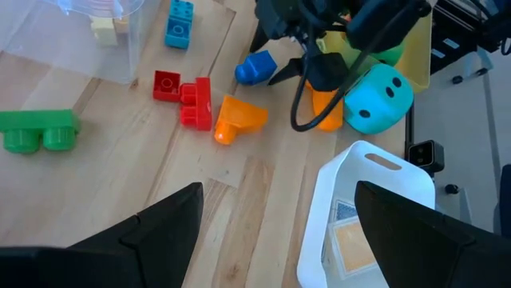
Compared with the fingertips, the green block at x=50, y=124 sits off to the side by 225 millimetres to the left.
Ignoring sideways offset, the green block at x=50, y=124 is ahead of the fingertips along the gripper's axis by 159 millimetres.
